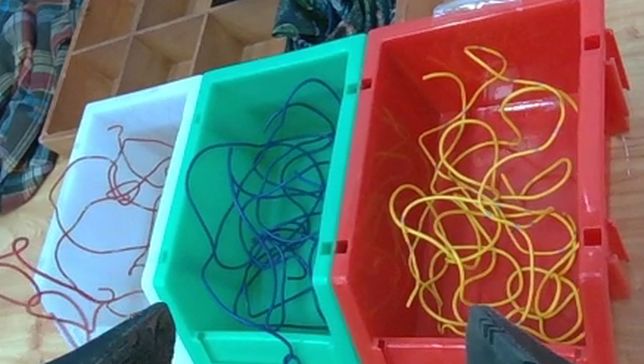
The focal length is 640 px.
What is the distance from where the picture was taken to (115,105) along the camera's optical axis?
46.2 centimetres

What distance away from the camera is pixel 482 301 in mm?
330

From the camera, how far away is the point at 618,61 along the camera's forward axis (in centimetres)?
28.9

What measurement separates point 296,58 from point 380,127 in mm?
75

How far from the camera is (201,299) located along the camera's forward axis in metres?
0.378

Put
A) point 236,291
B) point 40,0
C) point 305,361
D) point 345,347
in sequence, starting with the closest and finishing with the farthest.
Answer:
point 345,347
point 305,361
point 236,291
point 40,0

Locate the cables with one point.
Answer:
(487, 212)

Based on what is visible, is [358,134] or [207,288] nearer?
[358,134]

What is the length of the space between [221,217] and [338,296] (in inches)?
5.06

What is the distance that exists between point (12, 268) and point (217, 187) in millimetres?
313

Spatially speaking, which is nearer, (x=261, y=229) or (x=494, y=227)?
(x=494, y=227)

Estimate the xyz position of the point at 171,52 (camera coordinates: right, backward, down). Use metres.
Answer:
(-0.127, -0.557, -0.109)

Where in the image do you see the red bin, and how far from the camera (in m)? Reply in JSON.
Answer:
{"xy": [494, 14], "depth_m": 0.306}

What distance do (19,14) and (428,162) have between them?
1.704ft

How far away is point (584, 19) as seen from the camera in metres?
0.279

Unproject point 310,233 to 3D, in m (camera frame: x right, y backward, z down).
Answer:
(-0.007, -0.408, 0.034)

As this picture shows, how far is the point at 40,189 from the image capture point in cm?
63.0

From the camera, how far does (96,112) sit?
47.3 centimetres

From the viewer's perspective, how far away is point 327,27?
407 mm
